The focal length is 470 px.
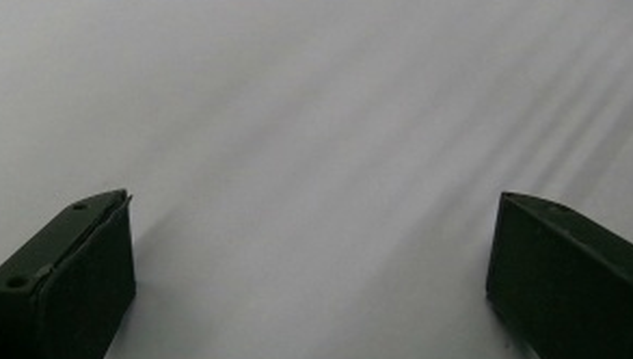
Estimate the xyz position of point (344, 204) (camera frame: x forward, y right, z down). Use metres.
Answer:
(0.113, 0.006, 0.006)

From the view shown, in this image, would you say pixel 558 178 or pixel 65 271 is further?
pixel 558 178

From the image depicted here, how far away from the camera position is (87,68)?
4.92 inches

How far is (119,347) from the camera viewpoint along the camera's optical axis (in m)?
0.093

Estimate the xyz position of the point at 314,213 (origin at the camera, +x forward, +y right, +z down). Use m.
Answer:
(0.111, -0.001, 0.008)

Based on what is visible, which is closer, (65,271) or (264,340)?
(65,271)

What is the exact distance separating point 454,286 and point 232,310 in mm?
49

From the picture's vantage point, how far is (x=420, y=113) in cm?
12.8

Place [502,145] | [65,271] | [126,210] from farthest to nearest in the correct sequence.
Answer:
[502,145], [126,210], [65,271]

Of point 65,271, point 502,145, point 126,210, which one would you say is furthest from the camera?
point 502,145

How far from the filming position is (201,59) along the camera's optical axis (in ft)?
0.427

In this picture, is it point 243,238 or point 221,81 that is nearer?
point 243,238

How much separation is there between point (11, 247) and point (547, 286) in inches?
4.27

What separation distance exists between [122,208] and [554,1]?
14.3 cm

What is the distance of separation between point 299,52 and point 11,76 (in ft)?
0.262

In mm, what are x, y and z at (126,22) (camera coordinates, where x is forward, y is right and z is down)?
(134, -56, -46)

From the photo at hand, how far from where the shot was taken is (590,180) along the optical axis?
0.123m

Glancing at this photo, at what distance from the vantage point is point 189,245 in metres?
0.104

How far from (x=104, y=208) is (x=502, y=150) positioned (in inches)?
3.81

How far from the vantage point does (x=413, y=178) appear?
11.8 cm

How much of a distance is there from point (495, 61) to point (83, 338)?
126mm

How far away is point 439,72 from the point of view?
136 mm

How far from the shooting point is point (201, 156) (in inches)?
4.54
